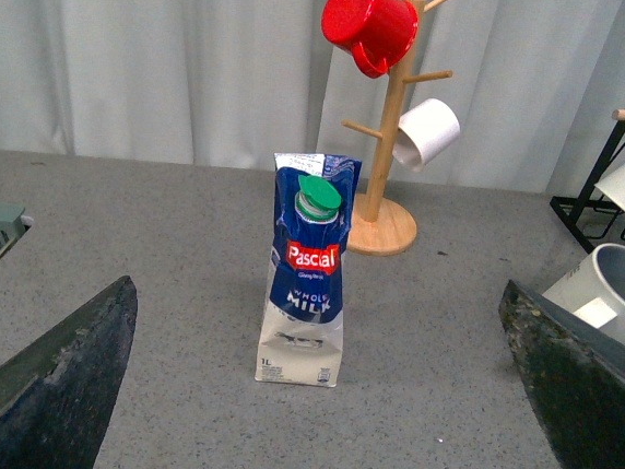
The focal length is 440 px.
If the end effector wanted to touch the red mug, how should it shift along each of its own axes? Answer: 83 mm to the right, then 19 mm up, then 356 mm forward.
